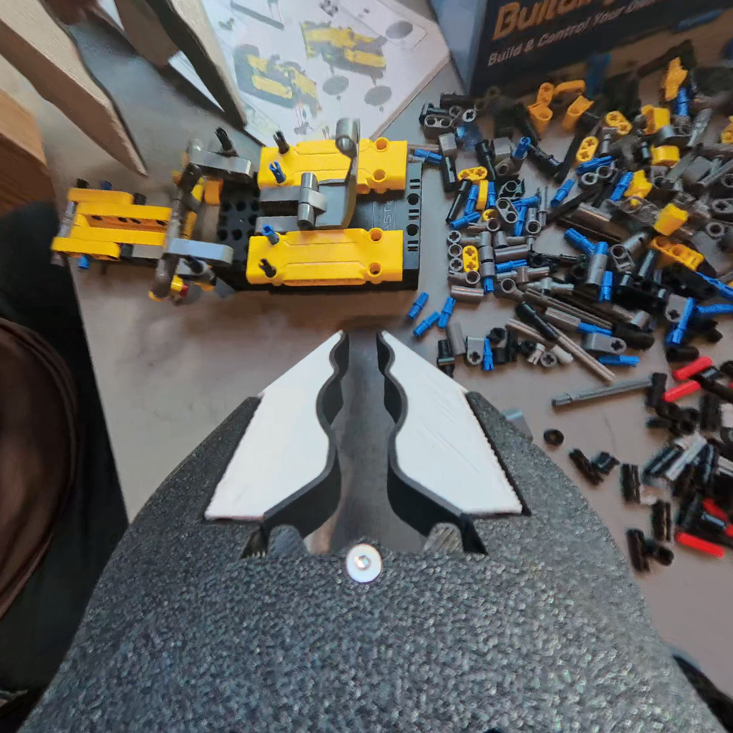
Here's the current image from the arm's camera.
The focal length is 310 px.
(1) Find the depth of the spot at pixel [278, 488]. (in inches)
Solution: Approx. 2.7 inches.
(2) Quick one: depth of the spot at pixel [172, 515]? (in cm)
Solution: Approx. 6.3 centimetres.
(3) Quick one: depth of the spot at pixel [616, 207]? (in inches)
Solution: Approx. 6.0 inches.
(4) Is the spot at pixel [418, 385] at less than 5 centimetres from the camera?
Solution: No.
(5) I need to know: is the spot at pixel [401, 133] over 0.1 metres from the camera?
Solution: Yes.
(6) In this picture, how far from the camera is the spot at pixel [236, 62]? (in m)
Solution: Approx. 0.197 metres.
